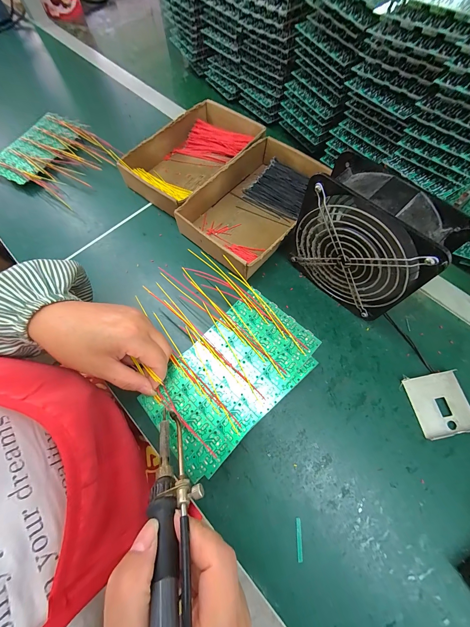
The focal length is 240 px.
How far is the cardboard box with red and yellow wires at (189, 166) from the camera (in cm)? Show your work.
Opposite edges: (138, 194), (233, 110)
Physical size ≈ 22.9 cm
Apparent size = √((233 - 138)² + (194 - 110)²) = 127 px
Distance = focal length · physical size / apparent size = 240 · 22.9 / 127 = 43.3 cm
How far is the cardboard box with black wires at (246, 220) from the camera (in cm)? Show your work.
Opposite edges: (289, 146), (208, 254)
Physical size ≈ 22.0 cm
Apparent size = √((289 - 208)² + (254 - 146)²) = 135 px
Distance = focal length · physical size / apparent size = 240 · 22.0 / 135 = 39.1 cm
